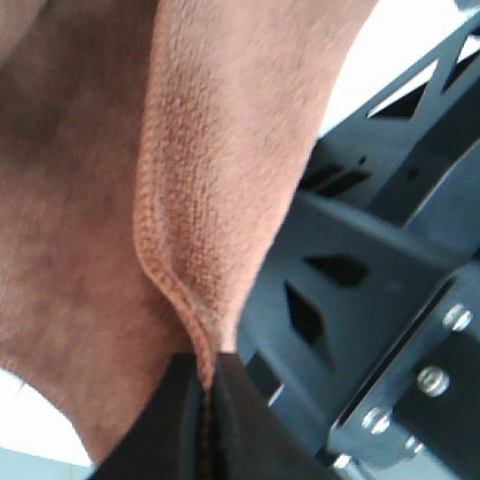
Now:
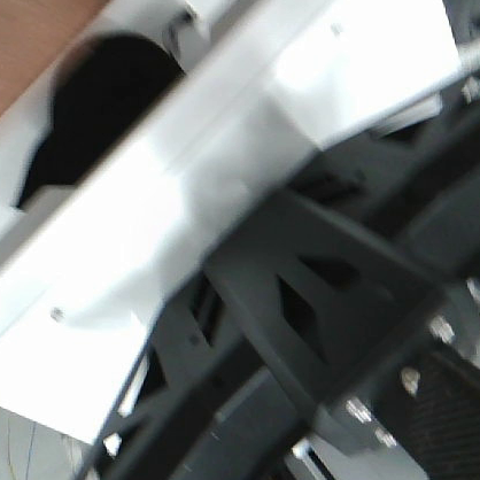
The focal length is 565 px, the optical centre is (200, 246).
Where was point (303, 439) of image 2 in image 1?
[346, 454]
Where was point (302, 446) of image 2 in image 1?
[348, 460]
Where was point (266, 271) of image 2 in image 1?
[274, 278]
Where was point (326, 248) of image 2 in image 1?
[330, 245]
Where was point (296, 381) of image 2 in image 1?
[310, 399]
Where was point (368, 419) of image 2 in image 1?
[395, 432]
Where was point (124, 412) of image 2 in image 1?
hidden
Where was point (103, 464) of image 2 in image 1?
out of view
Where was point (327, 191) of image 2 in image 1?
[331, 182]
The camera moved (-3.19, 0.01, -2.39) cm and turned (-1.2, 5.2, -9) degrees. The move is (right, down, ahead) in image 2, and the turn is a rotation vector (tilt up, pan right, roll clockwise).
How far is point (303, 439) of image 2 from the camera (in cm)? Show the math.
In image 1: (346, 454)
Lens distortion: small
Without the rotation = (346, 454) rotated by (1.2, -5.2, 9) degrees = (259, 453)
Disparity in x = 259 − 303 = -44 px
Pixels from centre = 259 − 200 = 59 px
Depth = (focal length × move right − pixels from centre × move ahead) ÷ disparity = (565 × (-3.19) − 59 × (-2.39)) ÷ (-44) = (-1802.35 − (-141.01)) ÷ (-44) = -1661.34 ÷ (-44) = 37.8 cm
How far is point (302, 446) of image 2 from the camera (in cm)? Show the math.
In image 1: (348, 460)
Lens distortion: small
Without the rotation = (348, 460) rotated by (1.2, -5.2, 9) degrees = (260, 459)
Disparity in x = 260 − 302 = -42 px
Pixels from centre = 260 − 200 = 60 px
Depth = (focal length × move right − pixels from centre × move ahead) ÷ disparity = (565 × (-3.19) − 60 × (-2.39)) ÷ (-42) = (-1802.35 − (-143.4)) ÷ (-42) = -1658.95 ÷ (-42) = 39.5 cm
